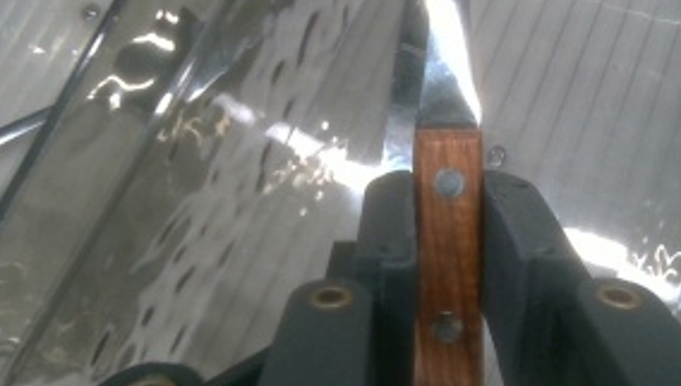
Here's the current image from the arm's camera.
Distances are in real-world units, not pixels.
- The spot at x=176, y=346 to the spot at x=228, y=336, how far?
- approx. 0.7 in
- Tell me the distance from the camera to the spot at x=142, y=226.
- approx. 5.4 in
- how far away is the spot at x=221, y=348 from the camera in this shot
- approx. 7.4 in
